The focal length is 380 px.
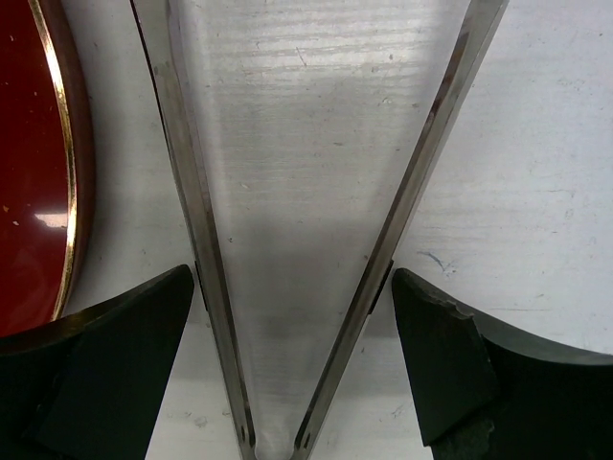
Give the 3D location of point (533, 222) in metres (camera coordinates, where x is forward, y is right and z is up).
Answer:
(0.141, 0.086, 0.005)

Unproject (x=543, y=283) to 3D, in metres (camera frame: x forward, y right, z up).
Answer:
(0.149, 0.095, -0.019)

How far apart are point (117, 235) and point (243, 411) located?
0.100 m

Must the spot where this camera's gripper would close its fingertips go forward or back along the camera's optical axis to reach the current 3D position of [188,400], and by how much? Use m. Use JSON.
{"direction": "forward", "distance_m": 0.027}

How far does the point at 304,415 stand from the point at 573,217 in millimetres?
142

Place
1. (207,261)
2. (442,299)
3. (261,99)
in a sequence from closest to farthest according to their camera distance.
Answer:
(442,299)
(261,99)
(207,261)

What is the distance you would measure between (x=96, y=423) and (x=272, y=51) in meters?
0.118

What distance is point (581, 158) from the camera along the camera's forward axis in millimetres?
133

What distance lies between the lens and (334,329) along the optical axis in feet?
0.526

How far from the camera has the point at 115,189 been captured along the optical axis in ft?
0.469

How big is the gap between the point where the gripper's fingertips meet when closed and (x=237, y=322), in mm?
34

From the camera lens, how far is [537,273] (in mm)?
148

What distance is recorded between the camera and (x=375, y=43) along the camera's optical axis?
0.123 meters

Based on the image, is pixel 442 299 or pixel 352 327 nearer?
pixel 442 299

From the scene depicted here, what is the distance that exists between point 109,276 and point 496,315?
0.532 ft

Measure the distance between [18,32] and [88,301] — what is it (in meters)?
0.102

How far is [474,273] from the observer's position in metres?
0.149

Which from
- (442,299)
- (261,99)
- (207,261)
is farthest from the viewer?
(207,261)

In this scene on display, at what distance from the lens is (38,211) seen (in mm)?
143

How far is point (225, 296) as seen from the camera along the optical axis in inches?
6.18

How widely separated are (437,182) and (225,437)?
0.508 feet

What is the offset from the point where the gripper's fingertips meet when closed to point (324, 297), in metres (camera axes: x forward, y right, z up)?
(0.006, 0.013, -0.009)

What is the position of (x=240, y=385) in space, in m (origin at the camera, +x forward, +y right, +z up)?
(0.172, -0.030, -0.069)

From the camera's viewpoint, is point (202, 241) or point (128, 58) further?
point (202, 241)

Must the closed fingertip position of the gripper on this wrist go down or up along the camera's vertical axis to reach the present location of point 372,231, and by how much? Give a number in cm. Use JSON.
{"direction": "up", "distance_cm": 1.8}

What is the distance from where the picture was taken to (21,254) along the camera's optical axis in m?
0.150

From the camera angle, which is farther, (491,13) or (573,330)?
(573,330)
